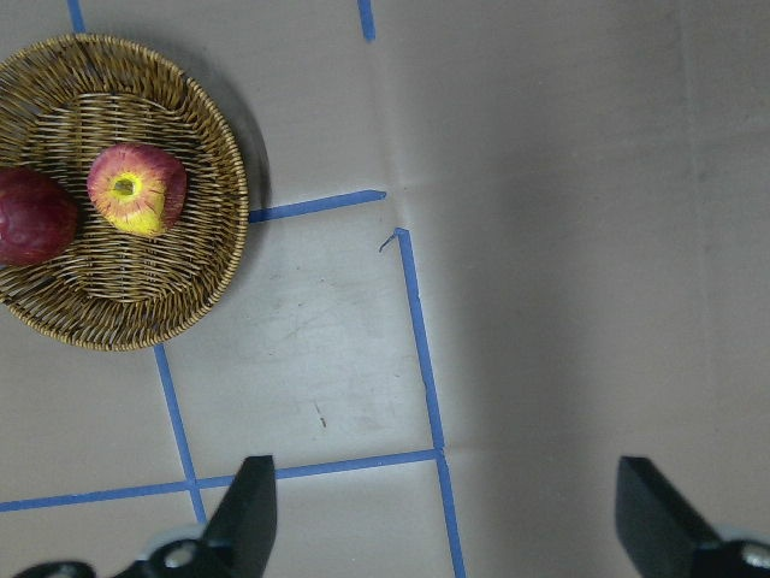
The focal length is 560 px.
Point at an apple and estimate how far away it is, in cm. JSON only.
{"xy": [137, 181], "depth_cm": 41.6}
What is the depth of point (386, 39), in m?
0.44
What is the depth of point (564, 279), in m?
0.47
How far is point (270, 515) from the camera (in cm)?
13.5
